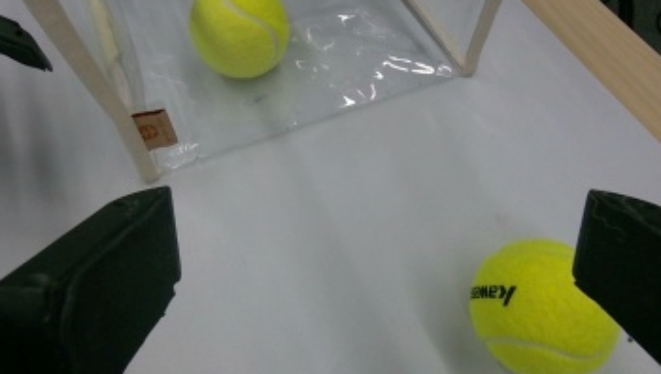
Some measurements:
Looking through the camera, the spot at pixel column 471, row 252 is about 247 millimeters away.
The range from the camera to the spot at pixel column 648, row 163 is 278 millimeters.
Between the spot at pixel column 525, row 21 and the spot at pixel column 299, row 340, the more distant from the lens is the spot at pixel column 525, row 21.
